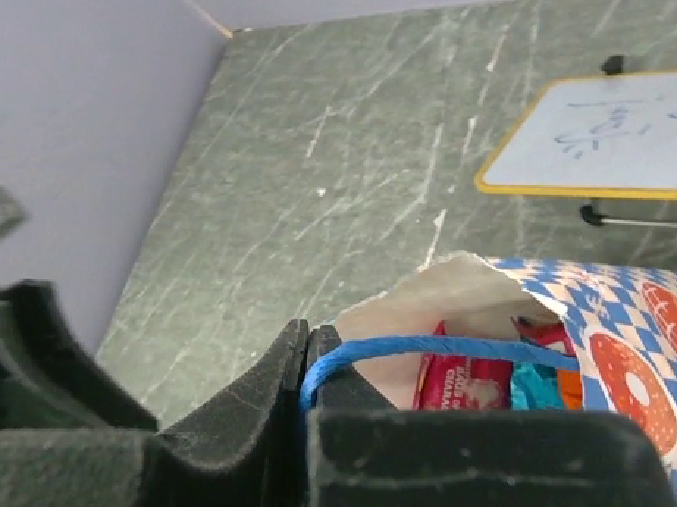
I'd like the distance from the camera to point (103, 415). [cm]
35.4 cm
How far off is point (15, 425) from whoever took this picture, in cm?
30.1 cm
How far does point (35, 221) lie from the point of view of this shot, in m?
0.816 m
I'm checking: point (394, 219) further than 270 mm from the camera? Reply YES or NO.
YES
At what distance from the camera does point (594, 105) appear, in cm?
51.1 cm
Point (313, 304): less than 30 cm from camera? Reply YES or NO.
NO
